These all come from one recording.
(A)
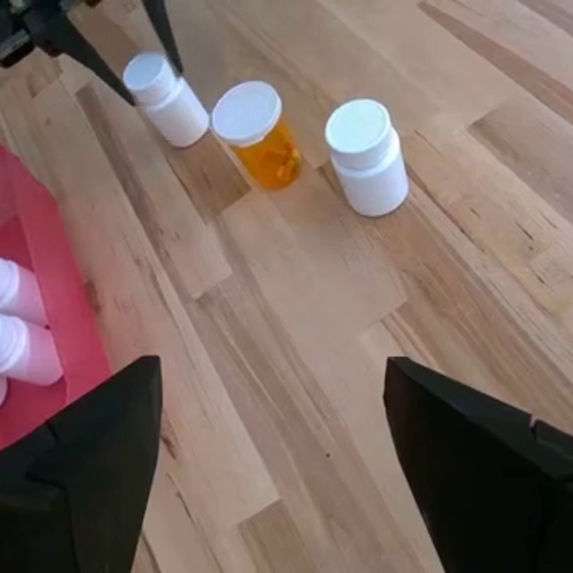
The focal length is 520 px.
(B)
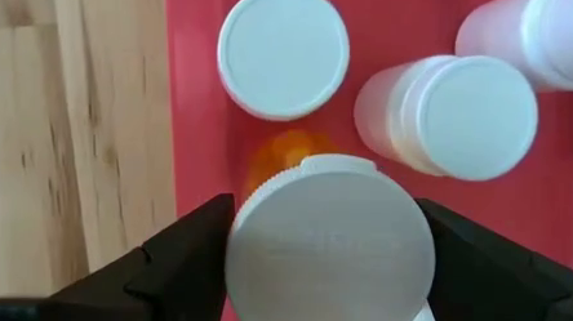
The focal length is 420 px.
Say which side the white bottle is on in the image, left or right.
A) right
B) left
A
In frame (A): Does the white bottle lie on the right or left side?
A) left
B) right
A
